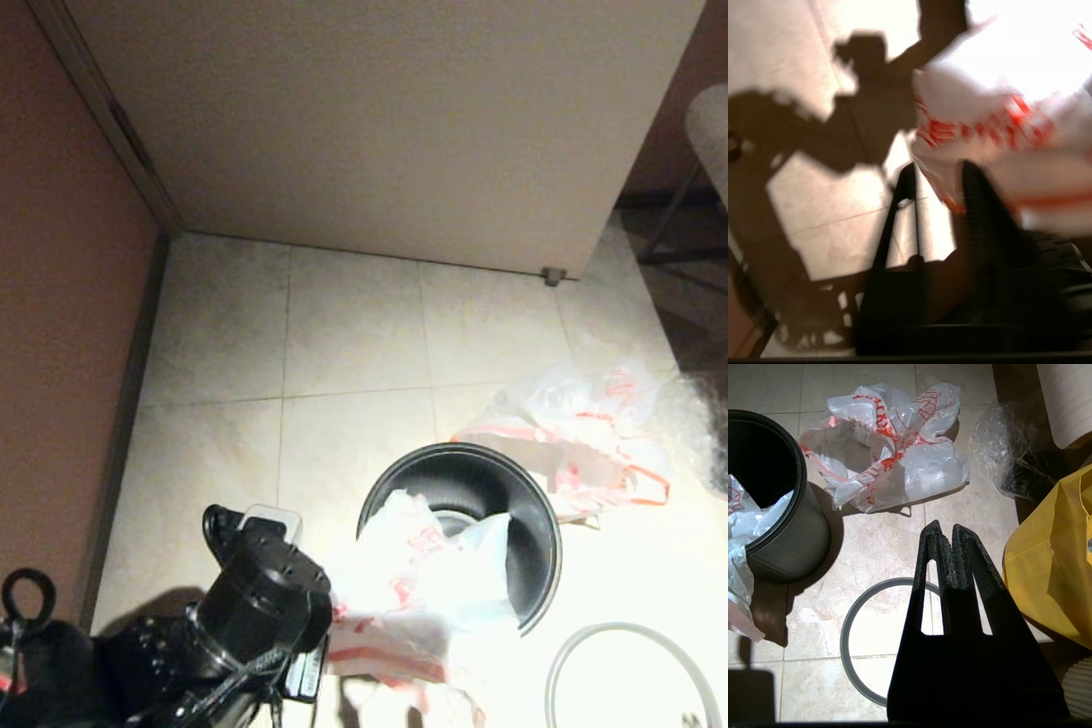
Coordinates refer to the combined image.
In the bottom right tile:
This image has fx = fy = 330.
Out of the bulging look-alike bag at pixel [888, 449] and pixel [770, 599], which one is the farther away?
pixel [770, 599]

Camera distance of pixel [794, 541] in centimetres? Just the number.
54

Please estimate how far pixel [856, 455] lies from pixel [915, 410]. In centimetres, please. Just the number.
18

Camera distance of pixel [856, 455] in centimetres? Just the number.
77

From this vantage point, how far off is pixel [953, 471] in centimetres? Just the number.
71

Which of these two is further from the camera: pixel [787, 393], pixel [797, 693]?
pixel [787, 393]

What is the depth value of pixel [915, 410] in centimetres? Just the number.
66

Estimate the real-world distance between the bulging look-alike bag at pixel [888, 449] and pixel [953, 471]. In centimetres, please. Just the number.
21

